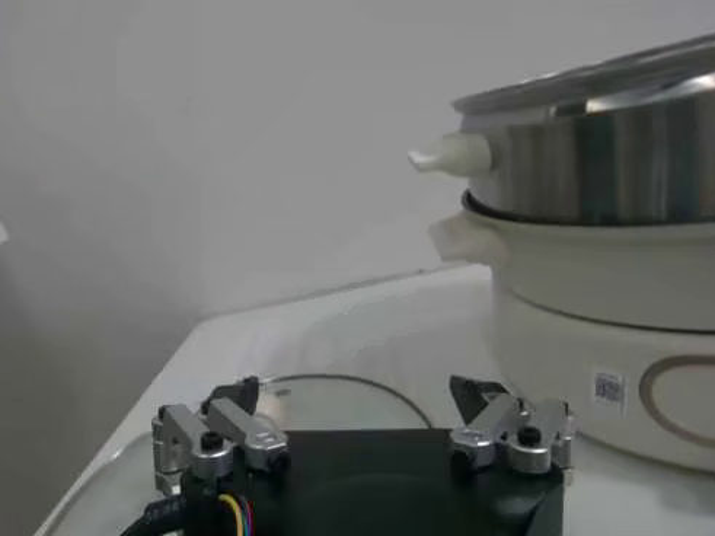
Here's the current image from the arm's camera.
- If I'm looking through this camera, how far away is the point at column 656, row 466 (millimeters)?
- 284 millimeters
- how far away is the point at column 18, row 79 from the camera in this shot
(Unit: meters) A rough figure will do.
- 0.60 meters
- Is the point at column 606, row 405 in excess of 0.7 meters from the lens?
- no
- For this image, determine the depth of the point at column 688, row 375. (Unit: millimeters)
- 246 millimeters
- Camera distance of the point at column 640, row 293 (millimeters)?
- 249 millimeters
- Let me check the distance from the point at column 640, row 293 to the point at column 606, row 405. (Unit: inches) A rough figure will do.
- 3 inches
